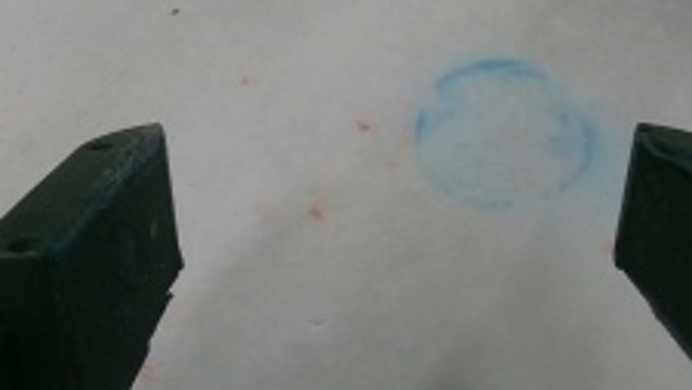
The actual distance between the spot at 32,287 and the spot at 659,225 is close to three inches.
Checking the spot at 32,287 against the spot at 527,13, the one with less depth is the spot at 32,287.
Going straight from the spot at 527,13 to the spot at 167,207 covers five inches.
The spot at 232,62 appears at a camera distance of eight inches.
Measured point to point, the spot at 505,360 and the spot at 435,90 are three inches apart.
